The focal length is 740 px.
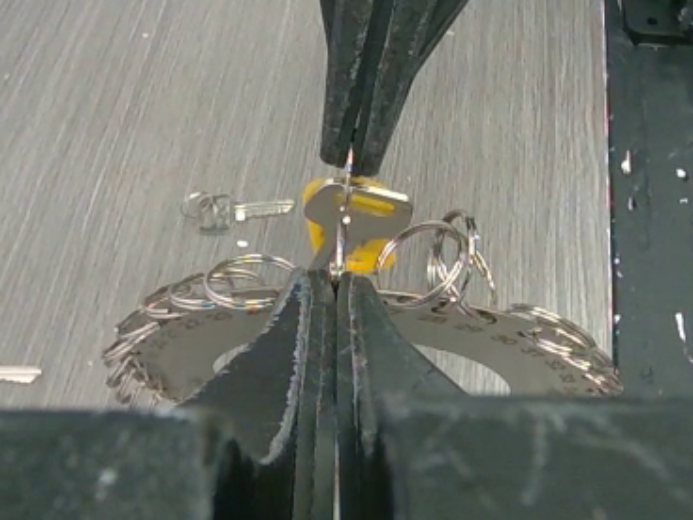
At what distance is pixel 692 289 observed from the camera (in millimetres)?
361

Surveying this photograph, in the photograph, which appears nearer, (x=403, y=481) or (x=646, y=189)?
(x=403, y=481)

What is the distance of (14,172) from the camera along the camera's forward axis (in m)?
0.42

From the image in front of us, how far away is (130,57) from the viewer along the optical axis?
1.506 ft

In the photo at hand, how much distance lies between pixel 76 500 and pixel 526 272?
355mm

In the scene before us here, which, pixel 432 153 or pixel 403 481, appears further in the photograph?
pixel 432 153

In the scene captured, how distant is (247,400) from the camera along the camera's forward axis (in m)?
0.08

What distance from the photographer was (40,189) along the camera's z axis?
41.8 cm

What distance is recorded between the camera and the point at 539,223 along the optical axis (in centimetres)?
38.4

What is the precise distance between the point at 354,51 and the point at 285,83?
305 millimetres

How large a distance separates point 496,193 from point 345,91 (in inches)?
10.18

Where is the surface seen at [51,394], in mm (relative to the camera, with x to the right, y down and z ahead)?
(-142, 64, 362)

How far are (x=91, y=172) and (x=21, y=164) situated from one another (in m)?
0.04

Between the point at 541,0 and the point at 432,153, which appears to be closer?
the point at 432,153

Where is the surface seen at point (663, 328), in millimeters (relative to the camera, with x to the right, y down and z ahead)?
(151, 32, 352)

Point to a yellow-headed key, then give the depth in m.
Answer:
(366, 208), 0.167 m

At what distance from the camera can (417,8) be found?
0.14 metres

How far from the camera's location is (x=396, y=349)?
102 mm
